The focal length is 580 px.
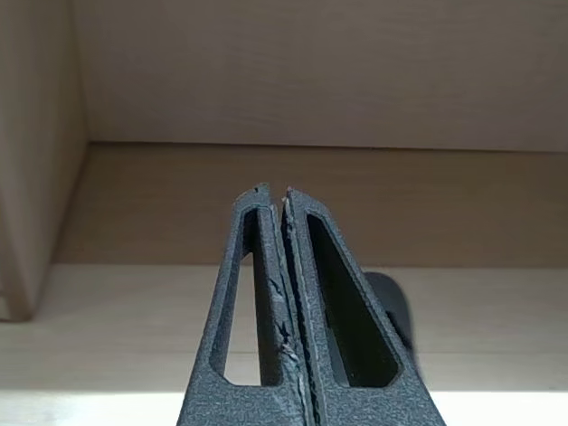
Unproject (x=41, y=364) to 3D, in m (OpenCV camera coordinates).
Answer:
(-0.365, 0.226, 0.843)

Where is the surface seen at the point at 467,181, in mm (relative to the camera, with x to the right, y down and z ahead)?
(388, -67, 1290)

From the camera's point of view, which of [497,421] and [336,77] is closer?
[497,421]

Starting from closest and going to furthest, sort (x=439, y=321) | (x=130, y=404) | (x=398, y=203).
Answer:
1. (x=130, y=404)
2. (x=439, y=321)
3. (x=398, y=203)

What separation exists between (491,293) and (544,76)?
0.53 m

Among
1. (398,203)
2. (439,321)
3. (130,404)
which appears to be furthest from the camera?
(398,203)

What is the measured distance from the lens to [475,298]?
3.370 feet

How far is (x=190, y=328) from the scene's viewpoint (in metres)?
0.93

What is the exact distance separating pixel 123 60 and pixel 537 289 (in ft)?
2.97

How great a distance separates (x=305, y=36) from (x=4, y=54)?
0.62m

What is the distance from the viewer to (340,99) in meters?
1.28

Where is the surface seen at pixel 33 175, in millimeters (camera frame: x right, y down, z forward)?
(-395, -60, 894)

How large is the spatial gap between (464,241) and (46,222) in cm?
76.5

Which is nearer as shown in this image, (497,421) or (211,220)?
(497,421)

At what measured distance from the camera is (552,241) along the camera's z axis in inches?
45.64

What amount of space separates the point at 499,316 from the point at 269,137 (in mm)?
611

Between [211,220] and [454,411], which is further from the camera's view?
[211,220]

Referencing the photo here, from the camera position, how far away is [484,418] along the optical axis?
33.43 inches

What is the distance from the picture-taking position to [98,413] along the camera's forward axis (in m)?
0.79

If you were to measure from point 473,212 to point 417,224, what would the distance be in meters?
0.13

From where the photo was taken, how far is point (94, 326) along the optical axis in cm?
90.6

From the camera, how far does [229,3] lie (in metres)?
1.14

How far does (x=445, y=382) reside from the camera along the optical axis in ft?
2.91
